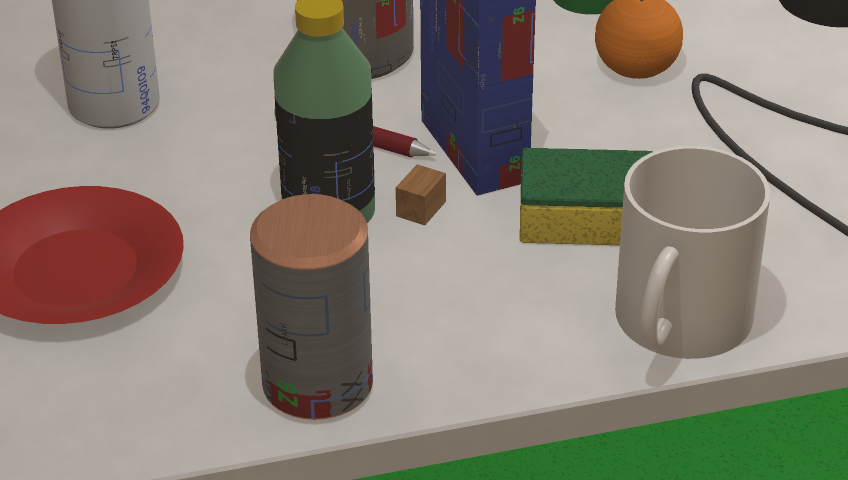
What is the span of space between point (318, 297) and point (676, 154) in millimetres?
253

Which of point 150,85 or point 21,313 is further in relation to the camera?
point 150,85

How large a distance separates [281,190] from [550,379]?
0.24 metres

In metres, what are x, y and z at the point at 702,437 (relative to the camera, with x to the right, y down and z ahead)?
(0.311, 0.220, 2.088)

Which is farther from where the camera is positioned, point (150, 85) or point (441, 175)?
point (150, 85)

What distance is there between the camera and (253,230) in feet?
3.43

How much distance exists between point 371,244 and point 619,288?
6.87 inches

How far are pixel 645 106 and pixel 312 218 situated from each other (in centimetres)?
38.3

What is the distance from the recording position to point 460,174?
1287mm

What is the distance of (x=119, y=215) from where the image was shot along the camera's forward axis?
123.6 cm

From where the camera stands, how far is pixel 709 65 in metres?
1.39

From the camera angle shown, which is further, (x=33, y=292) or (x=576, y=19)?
(x=576, y=19)

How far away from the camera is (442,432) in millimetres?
1093

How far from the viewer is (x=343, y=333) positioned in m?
1.06

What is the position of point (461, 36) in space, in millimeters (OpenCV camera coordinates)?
(24, -132, 1217)

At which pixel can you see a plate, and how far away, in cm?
[84,253], 121.5 cm

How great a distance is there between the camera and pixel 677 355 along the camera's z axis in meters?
1.14

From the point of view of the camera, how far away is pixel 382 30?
1352 mm
